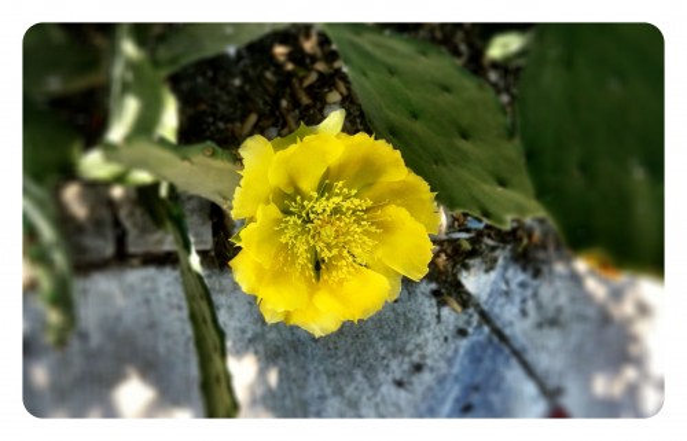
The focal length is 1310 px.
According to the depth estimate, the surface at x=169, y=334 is 59.1cm from the camera.
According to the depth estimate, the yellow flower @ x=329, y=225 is 47.2cm from the camera.
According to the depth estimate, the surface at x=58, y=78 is 55.3cm from the camera.
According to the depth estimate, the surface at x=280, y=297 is 47.2cm from the camera.
